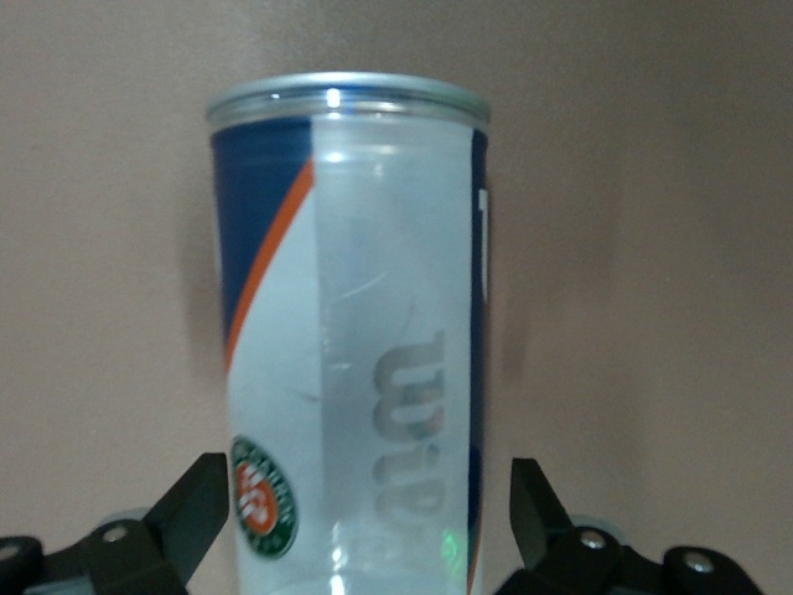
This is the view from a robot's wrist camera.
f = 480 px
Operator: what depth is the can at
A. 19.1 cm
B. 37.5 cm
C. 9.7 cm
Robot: C. 9.7 cm
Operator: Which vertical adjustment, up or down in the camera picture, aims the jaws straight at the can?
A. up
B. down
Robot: A. up
